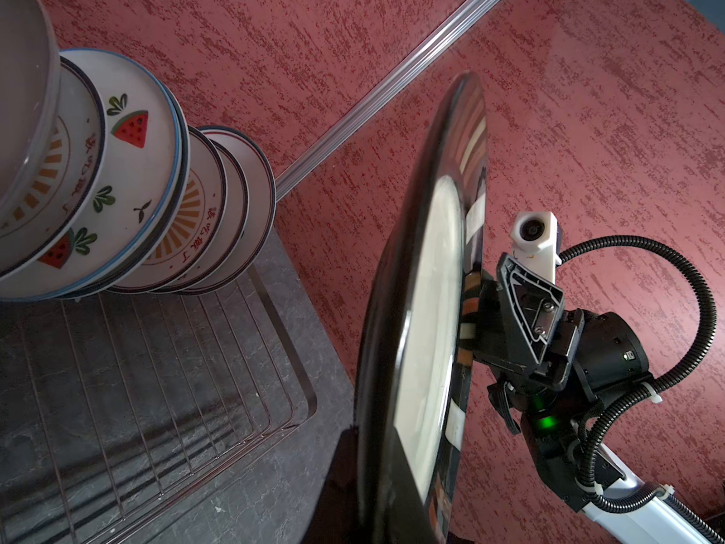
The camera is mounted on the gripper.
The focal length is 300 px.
Pick the nearer of the spot at (115, 360) and the spot at (661, 478). spot at (115, 360)
Identify whichever of the spot at (149, 130) and the spot at (650, 101) lies farther from the camera. spot at (650, 101)
Range to the spot at (345, 317), in m? No need to be exact. 0.78
